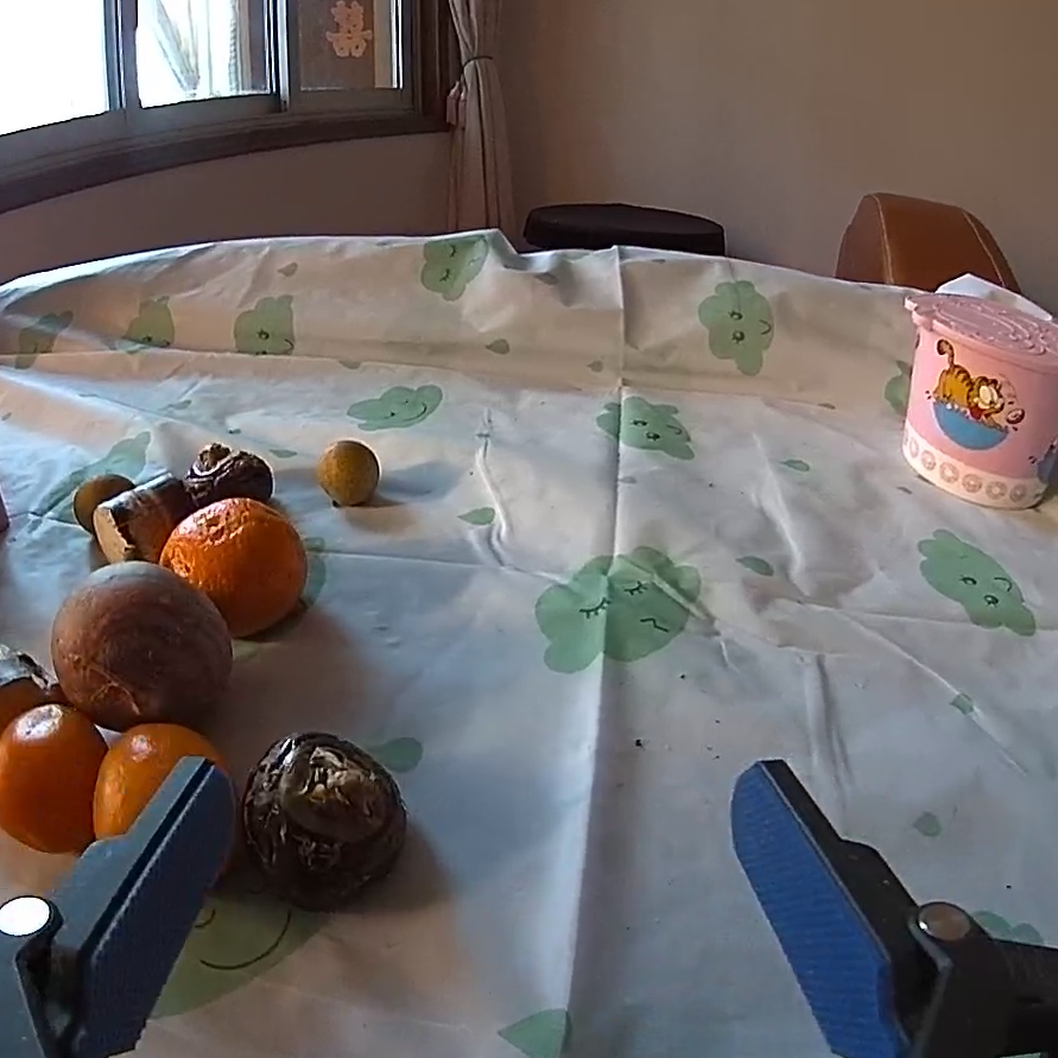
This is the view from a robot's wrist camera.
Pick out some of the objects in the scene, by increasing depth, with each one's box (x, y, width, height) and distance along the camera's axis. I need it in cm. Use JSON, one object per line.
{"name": "small orange fruit", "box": [93, 723, 133, 115], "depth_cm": 14.0}
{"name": "dried shiitake mushroom", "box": [241, 733, 166, 178], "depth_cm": 14.1}
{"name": "brown round fruit", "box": [51, 562, 182, 168], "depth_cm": 16.0}
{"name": "small orange fruit", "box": [160, 498, 148, 140], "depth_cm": 20.6}
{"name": "brown ginger piece", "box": [93, 471, 103, 93], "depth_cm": 22.6}
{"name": "brown round fruit", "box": [72, 474, 63, 62], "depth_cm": 25.8}
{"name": "dried shiitake mushroom", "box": [183, 443, 91, 64], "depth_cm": 27.0}
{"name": "brown round fruit", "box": [317, 439, 63, 68], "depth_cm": 27.7}
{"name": "brown leather chair", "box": [836, 194, 183, 97], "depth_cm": 105.5}
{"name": "black round stool", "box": [524, 203, 203, 53], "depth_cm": 191.3}

